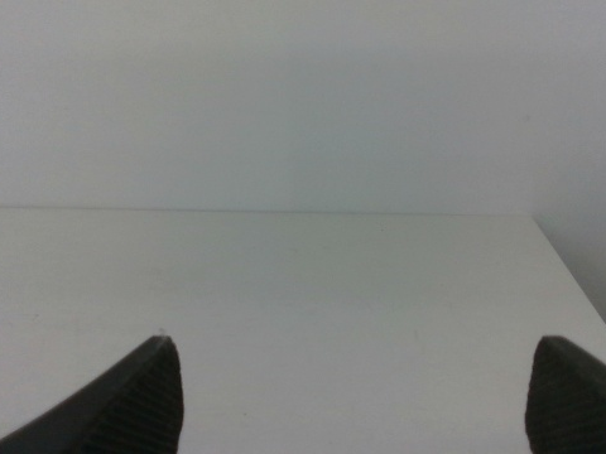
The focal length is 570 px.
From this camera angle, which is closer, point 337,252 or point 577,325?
point 577,325

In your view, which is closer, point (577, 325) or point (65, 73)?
point (577, 325)

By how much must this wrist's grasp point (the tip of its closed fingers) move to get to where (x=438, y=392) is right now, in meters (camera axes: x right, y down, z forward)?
(0.083, 0.084, 0.276)

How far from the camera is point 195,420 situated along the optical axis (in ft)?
1.206

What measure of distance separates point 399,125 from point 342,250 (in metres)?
0.152

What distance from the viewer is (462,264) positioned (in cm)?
55.8

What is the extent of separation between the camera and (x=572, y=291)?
0.510 metres

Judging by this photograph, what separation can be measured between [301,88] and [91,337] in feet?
1.054

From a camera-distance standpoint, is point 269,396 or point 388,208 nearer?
point 269,396

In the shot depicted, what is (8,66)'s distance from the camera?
0.611 m

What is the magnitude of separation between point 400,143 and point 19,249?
401mm

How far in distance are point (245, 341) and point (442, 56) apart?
34.9cm

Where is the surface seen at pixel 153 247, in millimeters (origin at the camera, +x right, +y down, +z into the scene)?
(-149, 21, 577)

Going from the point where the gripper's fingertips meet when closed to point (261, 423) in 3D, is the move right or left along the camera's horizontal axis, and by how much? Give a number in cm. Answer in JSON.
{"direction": "left", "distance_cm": 3.7}

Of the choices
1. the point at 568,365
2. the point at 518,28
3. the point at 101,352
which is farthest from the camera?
the point at 518,28

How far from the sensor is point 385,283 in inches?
20.69

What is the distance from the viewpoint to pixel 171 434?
0.112 metres

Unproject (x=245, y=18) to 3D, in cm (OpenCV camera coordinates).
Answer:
(-5.7, -20.8, 57.4)

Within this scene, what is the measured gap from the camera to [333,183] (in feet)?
2.131

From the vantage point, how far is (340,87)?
0.599 meters

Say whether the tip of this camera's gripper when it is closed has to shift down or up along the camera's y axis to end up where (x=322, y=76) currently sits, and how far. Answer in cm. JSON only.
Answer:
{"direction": "up", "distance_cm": 18.9}

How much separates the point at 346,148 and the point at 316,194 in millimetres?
66

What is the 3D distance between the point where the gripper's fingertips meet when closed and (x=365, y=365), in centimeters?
31.2

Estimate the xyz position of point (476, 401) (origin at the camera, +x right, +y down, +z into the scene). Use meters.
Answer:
(0.118, 0.119, 0.386)

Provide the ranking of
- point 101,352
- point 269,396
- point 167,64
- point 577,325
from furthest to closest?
point 167,64 → point 577,325 → point 101,352 → point 269,396

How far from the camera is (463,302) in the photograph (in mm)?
498

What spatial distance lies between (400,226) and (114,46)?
35.7cm
